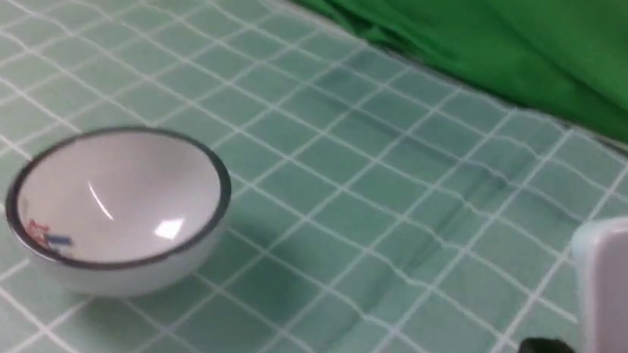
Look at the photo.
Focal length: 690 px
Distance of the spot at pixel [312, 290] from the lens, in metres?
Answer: About 0.393 metres
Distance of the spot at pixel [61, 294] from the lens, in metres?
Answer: About 0.387 metres
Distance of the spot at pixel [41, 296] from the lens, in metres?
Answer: About 0.386 metres
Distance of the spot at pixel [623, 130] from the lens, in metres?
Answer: About 0.508 metres
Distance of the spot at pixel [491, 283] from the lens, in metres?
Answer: About 0.401 metres
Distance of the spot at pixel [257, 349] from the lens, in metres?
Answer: About 0.362 metres
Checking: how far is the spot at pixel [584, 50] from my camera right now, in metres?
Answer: About 0.506 metres
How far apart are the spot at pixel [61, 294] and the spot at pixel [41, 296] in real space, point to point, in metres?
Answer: About 0.010 metres
